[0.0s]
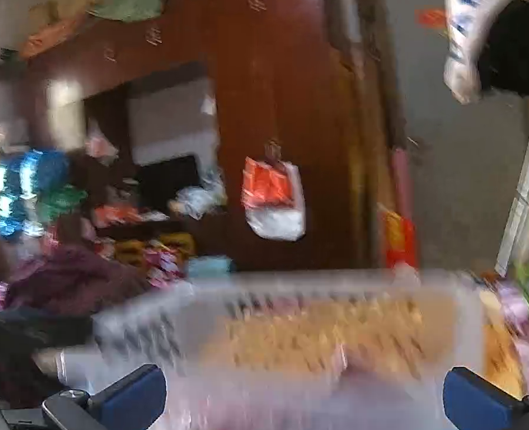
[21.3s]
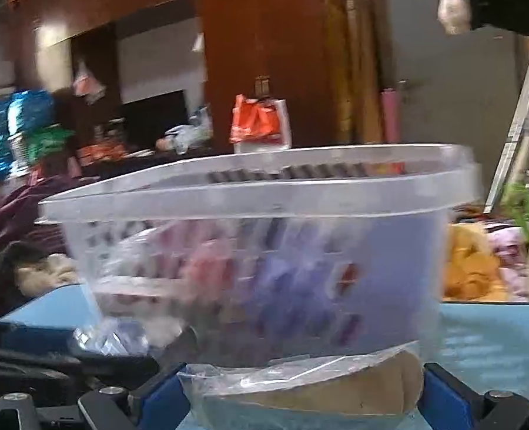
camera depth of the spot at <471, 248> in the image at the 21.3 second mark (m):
0.99
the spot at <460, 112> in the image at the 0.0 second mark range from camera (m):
2.35
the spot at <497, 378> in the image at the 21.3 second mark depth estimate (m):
0.21
